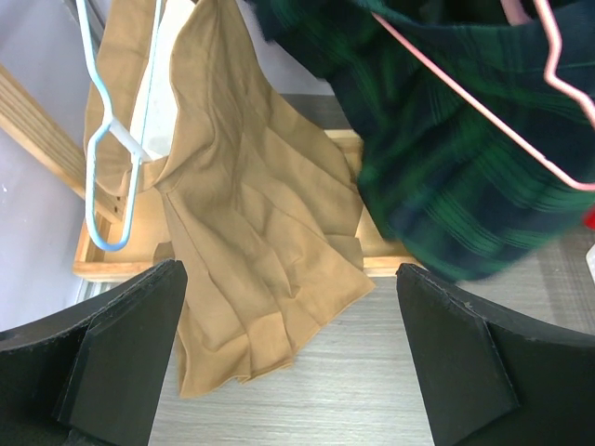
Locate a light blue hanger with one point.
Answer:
[91,175]

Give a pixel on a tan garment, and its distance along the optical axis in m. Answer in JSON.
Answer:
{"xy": [252, 214], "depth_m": 0.419}

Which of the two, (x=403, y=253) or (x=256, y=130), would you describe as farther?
(x=403, y=253)

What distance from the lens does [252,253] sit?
39.9 cm

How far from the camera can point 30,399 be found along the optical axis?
0.206ft

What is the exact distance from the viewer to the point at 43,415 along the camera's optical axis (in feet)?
0.220

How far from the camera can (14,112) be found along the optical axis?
1.206ft

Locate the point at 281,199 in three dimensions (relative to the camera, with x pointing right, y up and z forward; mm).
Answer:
(-22, 33, 473)

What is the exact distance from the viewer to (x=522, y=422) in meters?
0.070

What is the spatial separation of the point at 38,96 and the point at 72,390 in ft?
1.725

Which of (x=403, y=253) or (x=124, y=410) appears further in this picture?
(x=403, y=253)

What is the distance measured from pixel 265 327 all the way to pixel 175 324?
38.6 centimetres

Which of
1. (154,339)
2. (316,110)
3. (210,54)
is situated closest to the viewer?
(154,339)

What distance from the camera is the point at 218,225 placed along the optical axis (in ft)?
1.091

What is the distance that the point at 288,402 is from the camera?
48.4cm

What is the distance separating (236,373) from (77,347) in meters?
0.452

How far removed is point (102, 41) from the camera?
0.346m

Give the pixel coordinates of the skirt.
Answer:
[446, 158]

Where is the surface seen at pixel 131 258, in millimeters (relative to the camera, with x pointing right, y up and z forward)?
(-258, -52, 562)

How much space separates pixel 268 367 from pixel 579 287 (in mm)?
480
